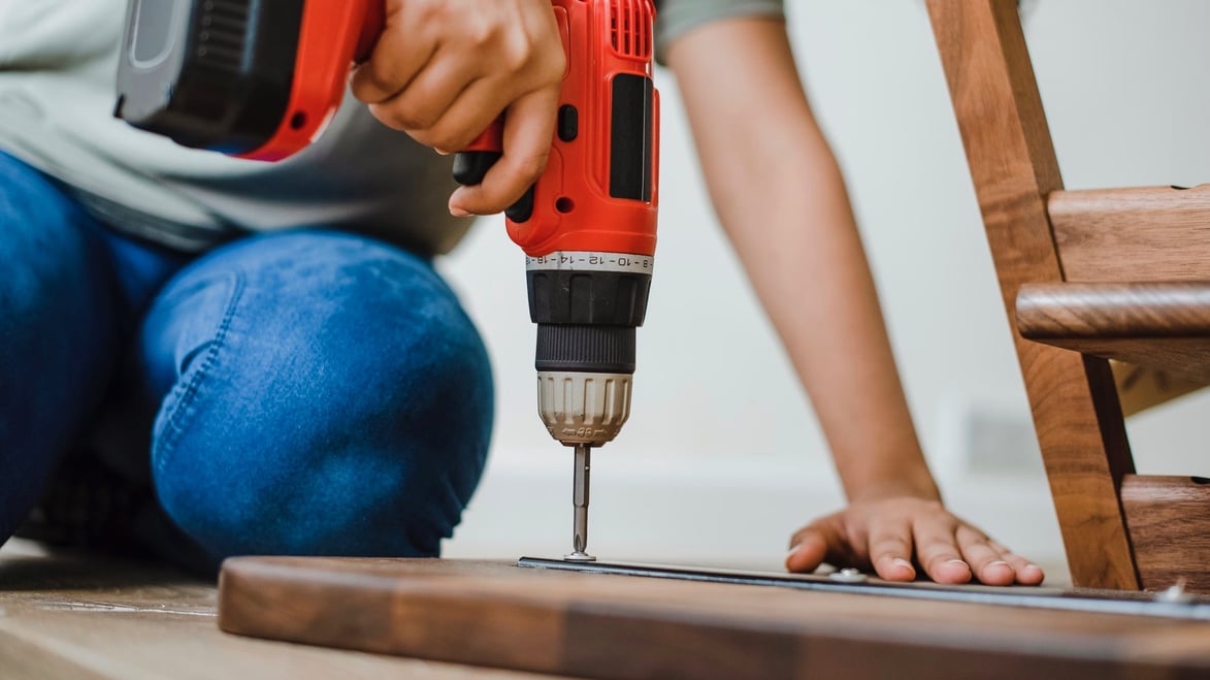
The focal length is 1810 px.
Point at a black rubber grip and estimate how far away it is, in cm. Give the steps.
Location: (585, 348)
Endpoints: (537, 346), (634, 350)
Apparent size = √((634 − 537)² + (350 − 346)²) = 97 px
Real size ≈ 4.2 cm
Distance = focal length × real size / apparent size = 1810 × 4.2 / 97 = 78.4 cm
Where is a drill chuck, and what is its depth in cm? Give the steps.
Location: (587, 338)
Endpoints: (580, 443), (589, 252)
Apparent size = √((589 − 580)² + (443 − 252)²) = 191 px
Real size ≈ 8.3 cm
Distance = focal length × real size / apparent size = 1810 × 8.3 / 191 = 78.7 cm
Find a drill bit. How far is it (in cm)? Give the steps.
Location: (580, 506)
Endpoints: (579, 560), (582, 444)
Apparent size = √((582 − 579)² + (560 − 444)²) = 116 px
Real size ≈ 5.1 cm
Distance = focal length × real size / apparent size = 1810 × 5.1 / 116 = 79.6 cm
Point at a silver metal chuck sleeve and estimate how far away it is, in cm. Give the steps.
Location: (583, 406)
Endpoints: (537, 403), (629, 407)
Apparent size = √((629 − 537)² + (407 − 403)²) = 92 px
Real size ≈ 4.0 cm
Distance = focal length × real size / apparent size = 1810 × 4.0 / 92 = 78.7 cm
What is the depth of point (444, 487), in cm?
94.2
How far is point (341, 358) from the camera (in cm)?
90.1
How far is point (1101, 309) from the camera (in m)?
0.653
